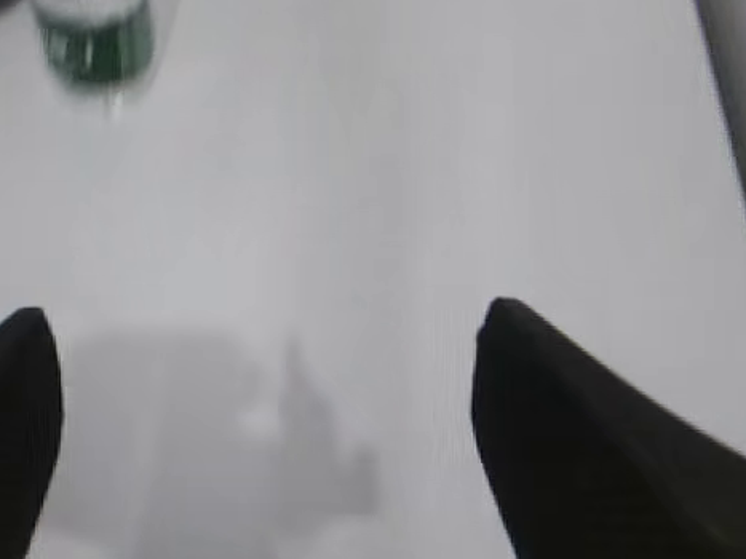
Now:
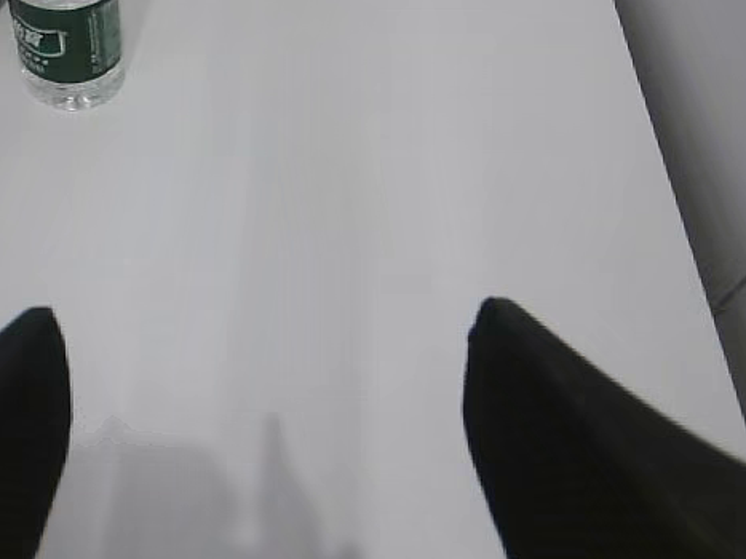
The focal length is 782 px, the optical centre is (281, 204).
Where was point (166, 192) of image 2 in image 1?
[199, 204]
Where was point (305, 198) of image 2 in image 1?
[344, 212]
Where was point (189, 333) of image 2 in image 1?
[224, 362]
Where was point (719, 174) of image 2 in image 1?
out of view
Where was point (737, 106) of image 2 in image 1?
out of view
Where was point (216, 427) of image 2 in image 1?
[254, 466]
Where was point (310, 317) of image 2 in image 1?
[350, 345]
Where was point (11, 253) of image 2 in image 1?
[40, 272]
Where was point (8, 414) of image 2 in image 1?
on the gripper
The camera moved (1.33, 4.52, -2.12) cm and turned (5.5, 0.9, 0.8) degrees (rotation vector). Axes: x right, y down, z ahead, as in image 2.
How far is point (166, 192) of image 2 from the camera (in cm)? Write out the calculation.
Match in image 1: (199, 204)
Lens distortion: small
With the camera's turn undone = (199, 204) rotated by (-5.5, -0.9, -0.8) degrees = (187, 281)
Parallax in y = 281 - 192 = 89 px
Pixels from centre = 281 - 204 = 77 px
Depth = (focal length * move down - pixels from centre * move ahead) / parallax = (782 * 4.52 - 77 * (-2.12)) / 89 = (3534.64 - (-163.24)) / 89 = 3697.88 / 89 = 41.5 cm
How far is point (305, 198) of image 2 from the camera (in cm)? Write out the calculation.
Match in image 1: (344, 212)
Lens distortion: small
With the camera's turn undone = (344, 212) rotated by (-5.5, -0.9, -0.8) degrees = (333, 287)
Parallax in y = 287 - 198 = 89 px
Pixels from centre = 287 - 204 = 83 px
Depth = (focal length * move down - pixels from centre * move ahead) / parallax = (782 * 4.52 - 83 * (-2.12)) / 89 = (3534.64 - (-175.96)) / 89 = 3710.6 / 89 = 41.7 cm
